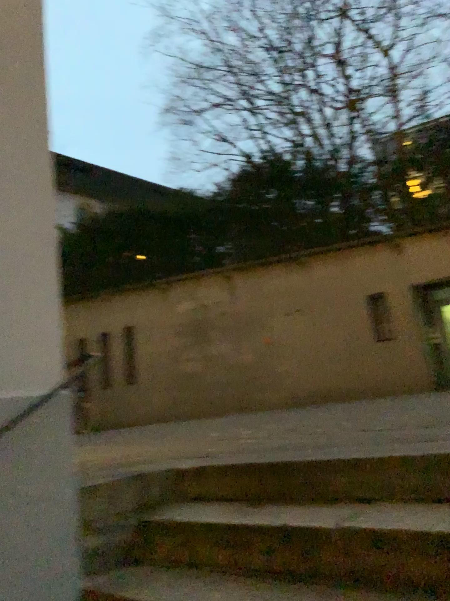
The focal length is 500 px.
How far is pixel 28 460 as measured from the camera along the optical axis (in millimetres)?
1851

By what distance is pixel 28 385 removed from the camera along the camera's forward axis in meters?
1.85

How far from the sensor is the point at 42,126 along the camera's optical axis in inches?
84.4

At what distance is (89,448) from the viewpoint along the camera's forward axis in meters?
2.51

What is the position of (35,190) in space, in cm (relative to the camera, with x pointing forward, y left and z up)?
(206, 78, 43)

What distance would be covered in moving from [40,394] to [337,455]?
1161mm

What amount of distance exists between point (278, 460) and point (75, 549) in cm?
85

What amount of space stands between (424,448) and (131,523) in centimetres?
115

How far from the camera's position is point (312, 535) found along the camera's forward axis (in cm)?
169

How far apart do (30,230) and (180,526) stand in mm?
1343

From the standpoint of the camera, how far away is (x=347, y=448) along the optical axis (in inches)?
83.0

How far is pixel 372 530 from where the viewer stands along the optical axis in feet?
5.05

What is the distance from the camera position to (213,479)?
2.20m

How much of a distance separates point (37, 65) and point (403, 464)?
7.25ft

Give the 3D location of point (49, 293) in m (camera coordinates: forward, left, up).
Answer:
(1.97, 0.69, 0.00)

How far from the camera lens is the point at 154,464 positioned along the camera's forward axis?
2322 mm

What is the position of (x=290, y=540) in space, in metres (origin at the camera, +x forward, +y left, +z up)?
(1.73, -0.23, -0.85)
